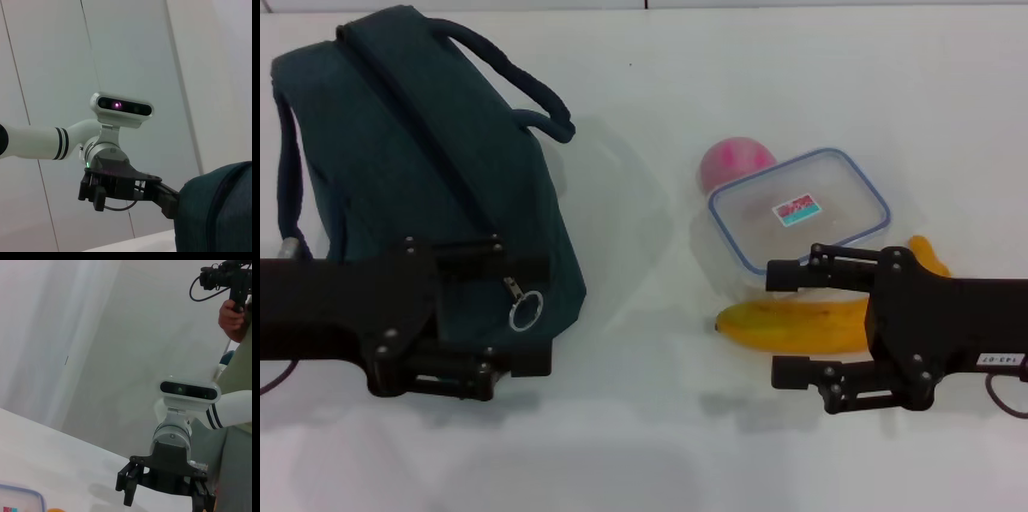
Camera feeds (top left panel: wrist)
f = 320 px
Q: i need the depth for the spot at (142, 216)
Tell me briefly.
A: That's 5.0 feet.
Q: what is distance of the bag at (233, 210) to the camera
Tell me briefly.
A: Looks like 1.2 feet.
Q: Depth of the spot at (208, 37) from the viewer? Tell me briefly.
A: I'd estimate 3.7 feet.
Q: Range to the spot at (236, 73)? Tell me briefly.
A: It's 3.2 feet away.
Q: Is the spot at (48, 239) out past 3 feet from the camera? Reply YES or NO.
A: YES
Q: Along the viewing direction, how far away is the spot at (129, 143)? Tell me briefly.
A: It's 4.9 feet away.
